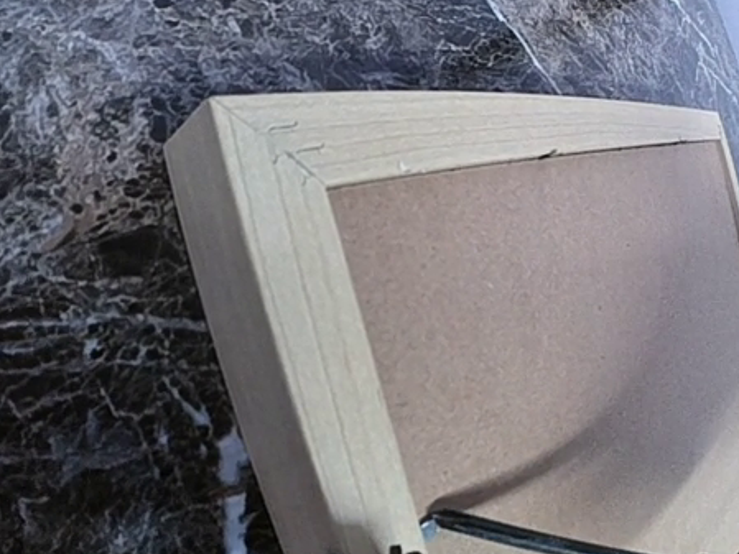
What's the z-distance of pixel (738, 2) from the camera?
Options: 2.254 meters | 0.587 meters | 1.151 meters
0.587 meters
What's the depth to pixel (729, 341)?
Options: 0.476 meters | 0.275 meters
0.275 meters
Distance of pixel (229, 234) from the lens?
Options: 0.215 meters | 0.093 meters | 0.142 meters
0.093 meters
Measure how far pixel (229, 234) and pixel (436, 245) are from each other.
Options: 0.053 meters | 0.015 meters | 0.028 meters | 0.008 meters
0.053 meters
